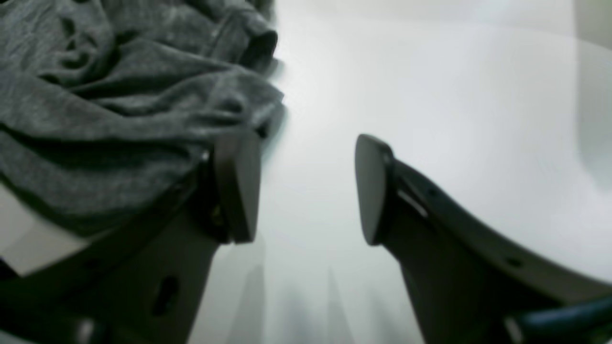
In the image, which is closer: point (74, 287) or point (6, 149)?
point (74, 287)

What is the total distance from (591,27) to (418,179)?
31.5 centimetres

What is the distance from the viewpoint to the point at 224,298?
16.2 centimetres

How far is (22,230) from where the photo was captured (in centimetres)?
16.7

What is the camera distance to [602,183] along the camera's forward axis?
0.20 m

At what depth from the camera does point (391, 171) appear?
0.273 feet

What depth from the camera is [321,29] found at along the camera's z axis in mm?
223

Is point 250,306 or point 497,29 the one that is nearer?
point 250,306

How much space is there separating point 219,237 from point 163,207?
2.5cm

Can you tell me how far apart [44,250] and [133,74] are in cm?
12.6

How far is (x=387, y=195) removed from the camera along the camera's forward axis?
0.08 metres

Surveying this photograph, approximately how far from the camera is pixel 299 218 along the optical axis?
17.9 cm

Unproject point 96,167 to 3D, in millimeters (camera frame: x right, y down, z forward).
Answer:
(-127, -3, 157)

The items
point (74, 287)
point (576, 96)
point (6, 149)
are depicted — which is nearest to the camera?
point (74, 287)

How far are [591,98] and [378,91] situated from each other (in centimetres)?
18.4

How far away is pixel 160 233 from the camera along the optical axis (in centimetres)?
6.4

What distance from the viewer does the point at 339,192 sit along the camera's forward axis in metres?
0.18

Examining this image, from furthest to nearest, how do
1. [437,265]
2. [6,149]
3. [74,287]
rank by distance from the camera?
[6,149]
[437,265]
[74,287]

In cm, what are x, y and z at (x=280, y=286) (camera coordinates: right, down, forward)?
(-1.7, 7.2, 16.6)

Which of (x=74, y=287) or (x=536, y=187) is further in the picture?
(x=536, y=187)

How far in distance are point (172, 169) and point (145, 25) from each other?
12.0 centimetres

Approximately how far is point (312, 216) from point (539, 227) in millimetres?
162

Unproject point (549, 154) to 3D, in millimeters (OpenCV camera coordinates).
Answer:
(188, -14, 201)
